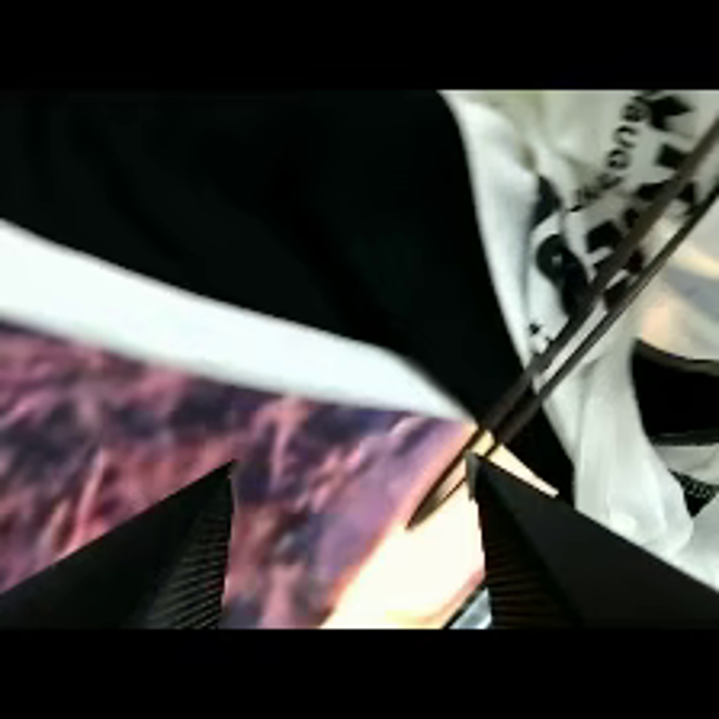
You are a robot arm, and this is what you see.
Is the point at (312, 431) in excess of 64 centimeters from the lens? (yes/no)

no

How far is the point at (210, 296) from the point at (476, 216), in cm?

12.7 centimeters

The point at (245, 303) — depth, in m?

0.344 meters

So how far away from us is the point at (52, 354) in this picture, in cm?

33.4 centimeters

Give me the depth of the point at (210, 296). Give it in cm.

34.1 centimeters

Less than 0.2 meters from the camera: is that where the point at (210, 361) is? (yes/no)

no

